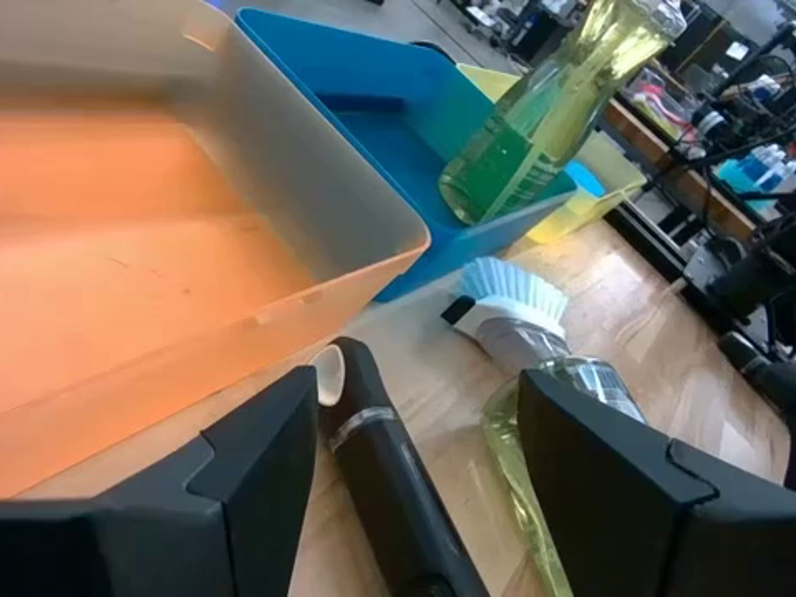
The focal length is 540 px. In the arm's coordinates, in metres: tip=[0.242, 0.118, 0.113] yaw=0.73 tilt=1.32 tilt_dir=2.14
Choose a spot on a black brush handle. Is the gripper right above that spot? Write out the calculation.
Black brush handle: pixel (375, 456)
Spot straight below the gripper: below the image
Error right in the image ≈ 0.039 m
Error up in the image ≈ 0.054 m
Image right, in the arm's axes = (cos(yaw), sin(yaw)) = (cos(0.73), sin(0.73)) = (0.745, 0.667)
Image up, in the arm's axes = (-sin(yaw), cos(yaw)) = (-0.667, 0.745)
Move = error right × image right + error up × image up = 0.039 × (0.745, 0.667) + 0.054 × (-0.667, 0.745) = (-0.007, 0.066) m
Target = tip + move = (0.242, 0.118) + (-0.007, 0.066) = (0.235, 0.184) m
Length of the move = √((-0.007)² + 0.066²) = 0.066 m
Lined up (within 0.02 m)? 0.066 ≥ 0.02, so no
